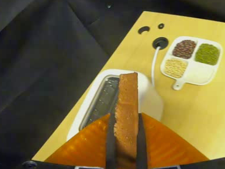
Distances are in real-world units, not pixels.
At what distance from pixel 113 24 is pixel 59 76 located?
0.42 meters

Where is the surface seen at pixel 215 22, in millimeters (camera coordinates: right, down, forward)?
(353, -227, 550)

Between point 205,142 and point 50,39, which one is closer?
point 205,142

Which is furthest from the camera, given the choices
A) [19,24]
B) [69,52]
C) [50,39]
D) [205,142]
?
[69,52]

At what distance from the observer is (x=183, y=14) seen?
66.1 centimetres

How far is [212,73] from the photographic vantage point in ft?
1.54

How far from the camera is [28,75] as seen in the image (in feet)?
2.74

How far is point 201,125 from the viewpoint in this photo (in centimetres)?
42.7

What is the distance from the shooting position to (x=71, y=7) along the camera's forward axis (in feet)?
2.79

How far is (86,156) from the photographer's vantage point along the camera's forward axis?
9.9cm

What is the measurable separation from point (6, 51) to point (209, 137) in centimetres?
80.0

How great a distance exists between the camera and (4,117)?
0.83 m

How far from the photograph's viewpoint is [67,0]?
816 millimetres

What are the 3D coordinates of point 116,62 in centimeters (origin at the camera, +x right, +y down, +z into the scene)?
(1.4, -8.8, 66.4)

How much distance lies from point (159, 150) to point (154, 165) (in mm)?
14

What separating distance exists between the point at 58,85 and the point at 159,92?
1.940ft

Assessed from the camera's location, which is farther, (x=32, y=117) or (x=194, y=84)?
(x=32, y=117)
